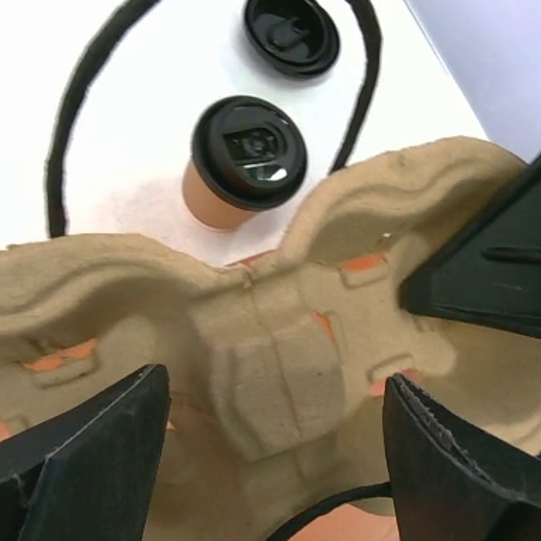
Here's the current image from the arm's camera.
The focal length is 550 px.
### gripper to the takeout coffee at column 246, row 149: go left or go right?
left

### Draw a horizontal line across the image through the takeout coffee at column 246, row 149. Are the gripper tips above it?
no

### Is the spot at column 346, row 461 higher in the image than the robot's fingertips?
no

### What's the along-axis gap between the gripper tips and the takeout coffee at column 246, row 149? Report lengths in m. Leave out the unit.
0.259

